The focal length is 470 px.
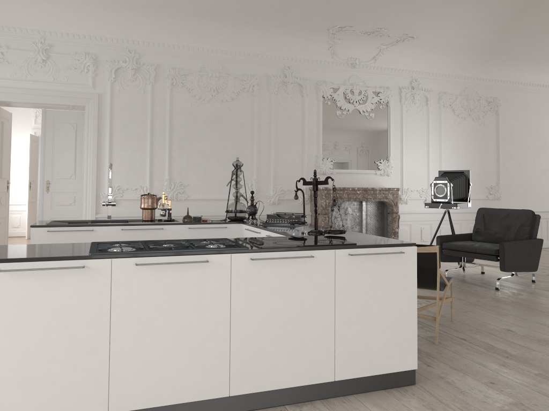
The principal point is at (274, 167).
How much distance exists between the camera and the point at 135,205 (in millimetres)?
7199

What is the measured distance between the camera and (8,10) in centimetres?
660

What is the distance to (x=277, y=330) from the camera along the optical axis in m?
2.66

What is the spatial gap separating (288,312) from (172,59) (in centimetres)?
566

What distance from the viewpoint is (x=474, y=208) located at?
30.7 feet

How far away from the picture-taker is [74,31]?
6970mm

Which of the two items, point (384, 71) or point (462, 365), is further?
point (384, 71)

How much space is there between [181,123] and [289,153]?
1.89 metres

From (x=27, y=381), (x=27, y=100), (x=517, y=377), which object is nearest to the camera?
(x=27, y=381)

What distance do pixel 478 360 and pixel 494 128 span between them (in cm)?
724

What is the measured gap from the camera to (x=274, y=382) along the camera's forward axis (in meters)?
2.65

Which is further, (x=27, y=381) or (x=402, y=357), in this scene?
(x=402, y=357)

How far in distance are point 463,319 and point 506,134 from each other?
6399 mm

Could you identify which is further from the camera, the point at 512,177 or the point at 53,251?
the point at 512,177

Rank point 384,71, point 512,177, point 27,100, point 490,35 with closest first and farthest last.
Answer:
1. point 27,100
2. point 490,35
3. point 384,71
4. point 512,177

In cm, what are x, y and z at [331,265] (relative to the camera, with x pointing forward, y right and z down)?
(279, 33, 58)

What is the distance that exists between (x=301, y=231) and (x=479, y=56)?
23.2 feet

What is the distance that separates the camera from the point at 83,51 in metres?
7.03

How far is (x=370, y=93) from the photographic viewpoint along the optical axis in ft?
28.4

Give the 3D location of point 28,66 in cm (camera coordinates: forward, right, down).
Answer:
(677, -351, -145)

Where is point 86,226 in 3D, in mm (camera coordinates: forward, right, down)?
(4235, -1679, 523)

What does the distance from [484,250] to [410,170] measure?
10.4 feet

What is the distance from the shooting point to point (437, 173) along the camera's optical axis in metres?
9.10
